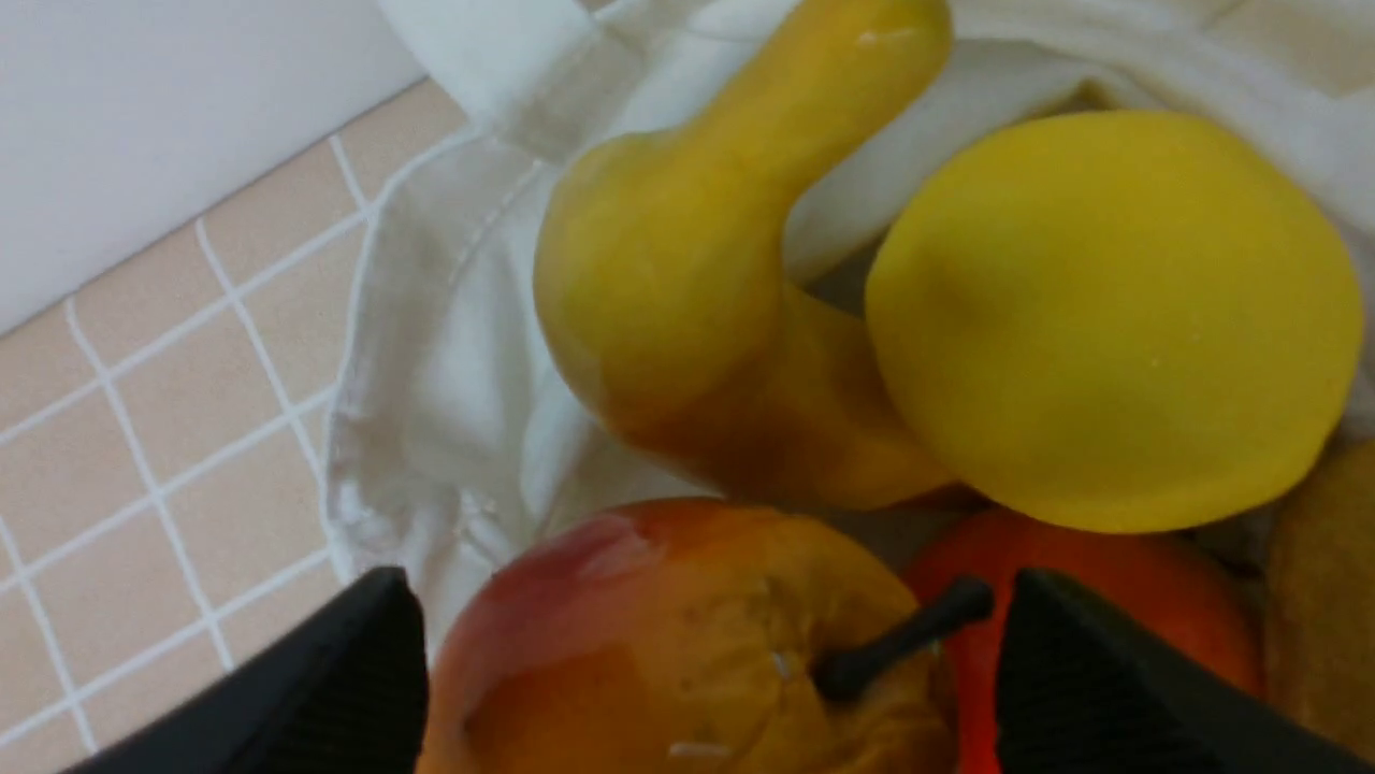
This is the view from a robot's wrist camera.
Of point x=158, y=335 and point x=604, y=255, point x=604, y=255 is higher.
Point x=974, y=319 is 11.0 centimetres above the work surface.
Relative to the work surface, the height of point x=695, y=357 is 11.8 centimetres.
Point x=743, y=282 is 12.2 centimetres above the work surface.
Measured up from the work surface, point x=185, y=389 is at 0.0 centimetres.
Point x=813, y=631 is 13.6 centimetres above the work surface.
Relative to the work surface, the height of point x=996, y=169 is 11.0 centimetres.
